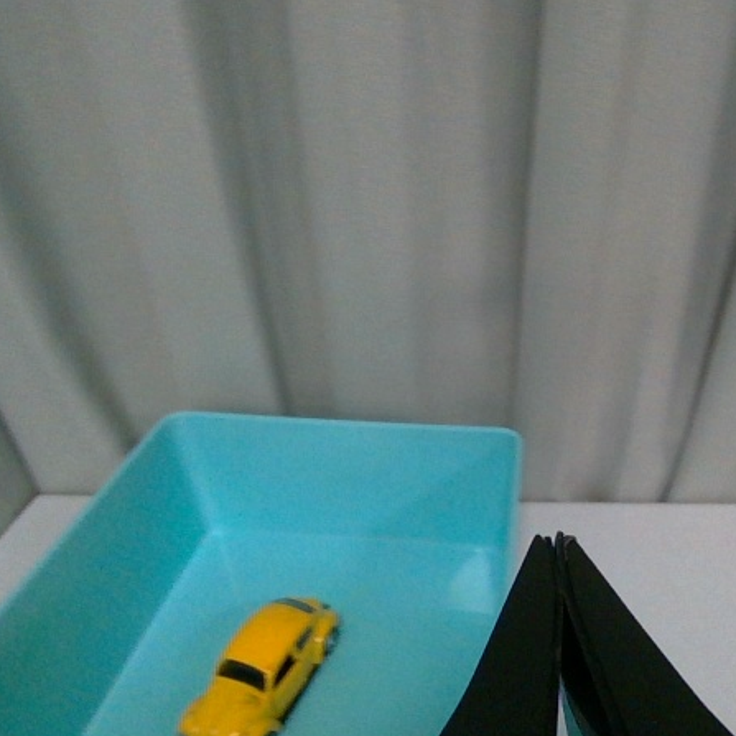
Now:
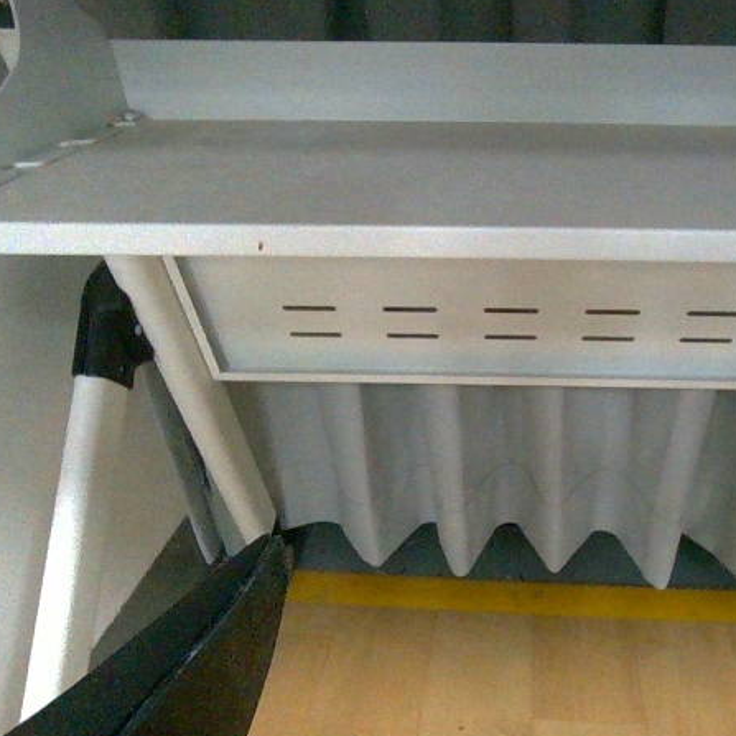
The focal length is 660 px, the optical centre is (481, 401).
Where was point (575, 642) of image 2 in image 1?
hidden
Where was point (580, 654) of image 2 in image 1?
hidden
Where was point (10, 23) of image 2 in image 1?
out of view
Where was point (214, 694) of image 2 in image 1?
on the gripper
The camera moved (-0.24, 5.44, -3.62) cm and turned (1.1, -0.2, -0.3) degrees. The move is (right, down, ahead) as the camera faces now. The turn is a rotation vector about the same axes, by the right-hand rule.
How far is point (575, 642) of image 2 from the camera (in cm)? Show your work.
Same point in image 1: hidden, so can't triangulate
Estimated depth ~ 78.0 cm
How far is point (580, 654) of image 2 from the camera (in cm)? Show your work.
Same point in image 1: hidden, so can't triangulate
Estimated depth ~ 76.6 cm
